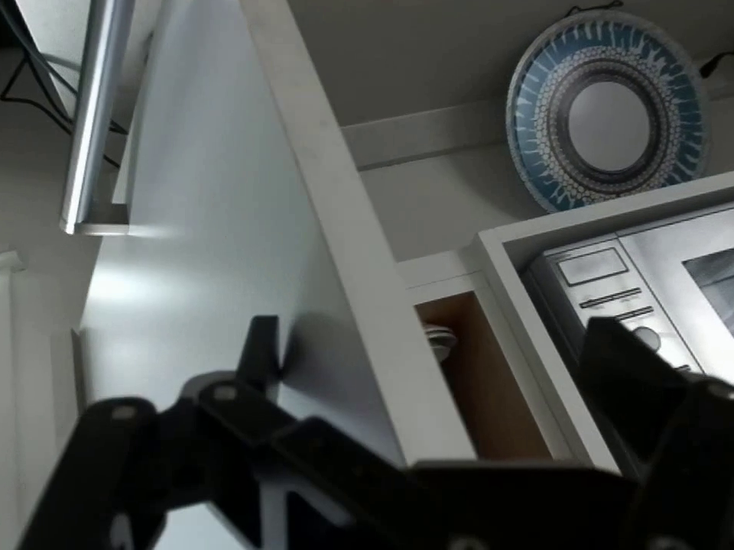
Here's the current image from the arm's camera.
the spot at (540, 58) or the spot at (631, 236) farther away ... the spot at (540, 58)
the spot at (601, 334) camera depth ... 15.4 centimeters
d(the spot at (540, 58), the spot at (526, 468)) ... 109.4 centimeters
Euclidean the spot at (627, 96)–the spot at (464, 146) ... 31.3 centimeters
the spot at (627, 96) vs the spot at (335, 495) depth delta ... 103.9 centimeters
point-to-point distance the spot at (631, 236)–the spot at (335, 495) ... 61.5 centimeters
